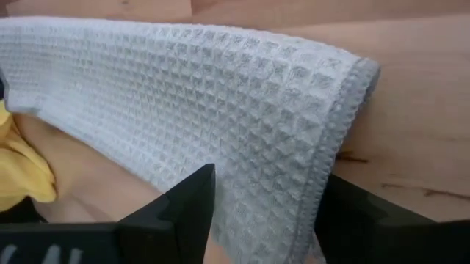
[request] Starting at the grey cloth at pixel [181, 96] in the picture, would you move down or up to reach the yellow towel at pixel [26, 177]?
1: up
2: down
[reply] 2
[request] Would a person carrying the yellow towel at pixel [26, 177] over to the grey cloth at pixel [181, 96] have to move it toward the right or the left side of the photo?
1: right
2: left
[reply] 1
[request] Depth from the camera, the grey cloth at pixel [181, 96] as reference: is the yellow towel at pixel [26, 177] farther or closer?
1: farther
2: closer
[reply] 1
